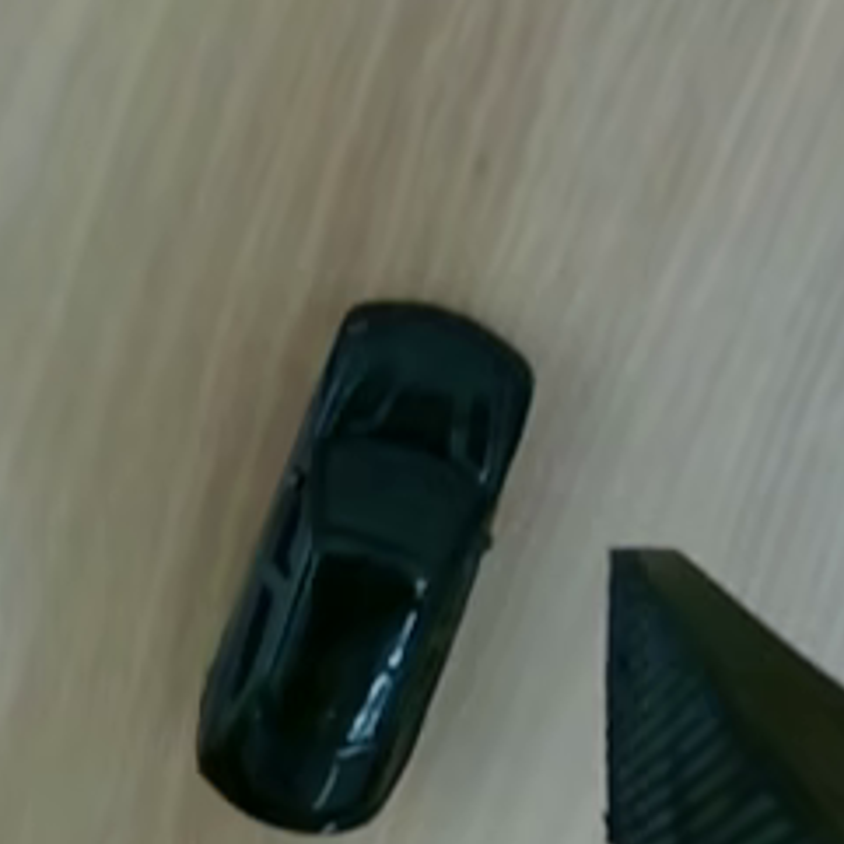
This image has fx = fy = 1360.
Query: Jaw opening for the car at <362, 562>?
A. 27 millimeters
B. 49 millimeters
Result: A. 27 millimeters
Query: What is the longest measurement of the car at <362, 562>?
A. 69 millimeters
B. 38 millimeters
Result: A. 69 millimeters
